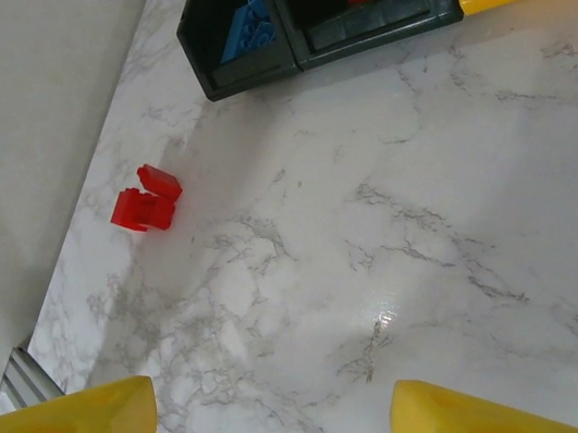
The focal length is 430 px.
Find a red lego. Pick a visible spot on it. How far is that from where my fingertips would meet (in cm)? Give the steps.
Where the fingertips would meet: pixel (273, 400), depth ~ 9.3 cm
Red lego: pixel (158, 182), depth ~ 43.6 cm
Ahead = object depth - fingertip depth = 43.6 - 9.3 = 34.3 cm
Right of the fingertips ~ -11.5 cm
Down from the fingertips ~ -9.0 cm
Total distance = sqrt(ahead**2 + right**2 + down**2) = sqrt(34.3**2 + (-11.5)**2 + (-9.0)**2) = 37.3 cm
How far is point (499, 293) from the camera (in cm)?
20.6
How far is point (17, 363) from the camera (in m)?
0.663
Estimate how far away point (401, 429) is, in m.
0.087
